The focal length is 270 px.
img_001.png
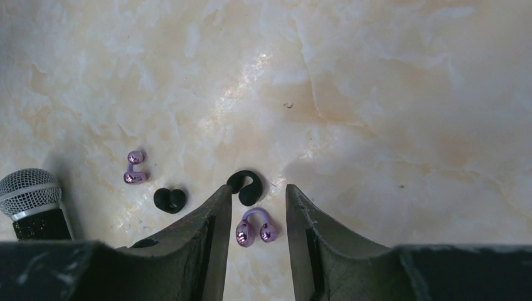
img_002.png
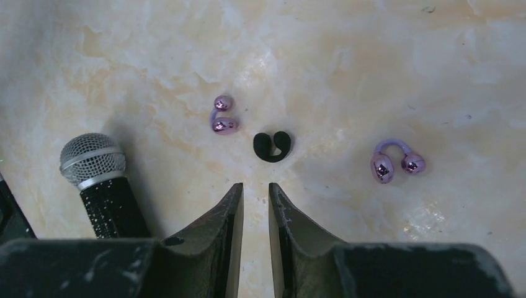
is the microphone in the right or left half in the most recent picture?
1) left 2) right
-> 1) left
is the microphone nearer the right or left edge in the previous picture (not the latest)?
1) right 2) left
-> 2) left
